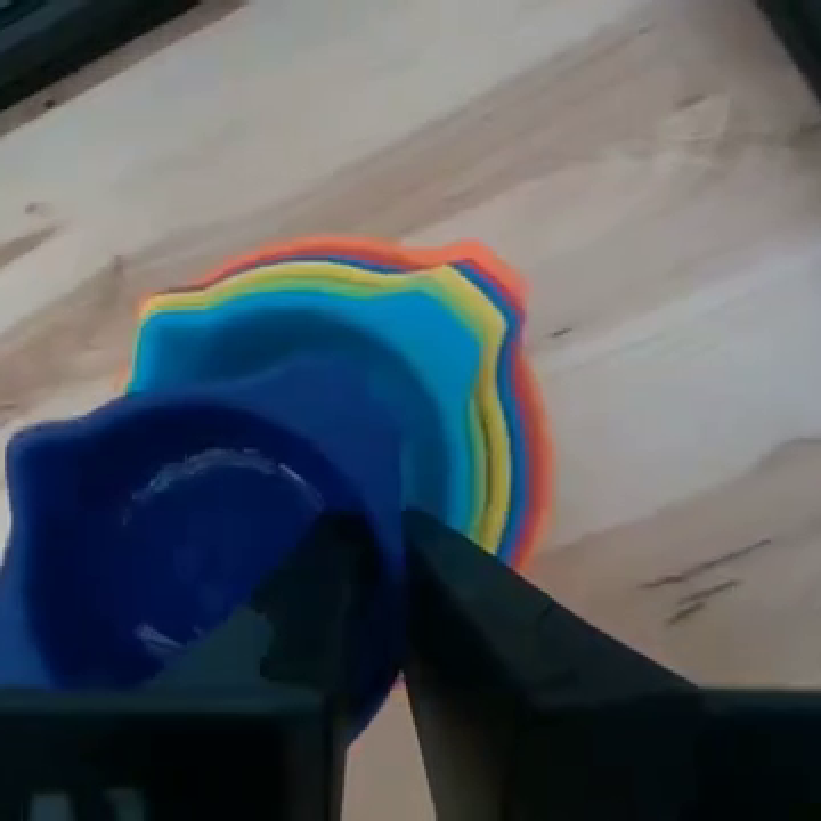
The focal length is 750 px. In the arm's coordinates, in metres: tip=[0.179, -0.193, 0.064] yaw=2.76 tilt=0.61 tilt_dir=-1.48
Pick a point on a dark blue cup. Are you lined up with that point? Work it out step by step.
Dark blue cup: pixel (194, 537)
Spot straight below the gripper: (445, 545)
Error right in the picture ~ -0.025 m
Error up in the picture ~ 0.001 m
Picture right, in the arm's axes = (cos(yaw), sin(yaw)) = (cos(2.76), sin(2.76)) = (-0.928, 0.372)
Picture up, in the arm's axes = (-sin(yaw), cos(yaw)) = (-0.372, -0.928)
Move = error right * picture right + error up * picture up = -0.025 * (-0.928, 0.372) + 0.001 * (-0.372, -0.928) = (0.023, -0.010) m
Target = tip + move = (0.179, -0.193) + (0.023, -0.010) = (0.202, -0.203) m
Distance to move = sqrt(0.023**2 + (-0.010)**2) = 0.025 m
Lined up (within 0.02 m)? 0.025 >= 0.02, so no
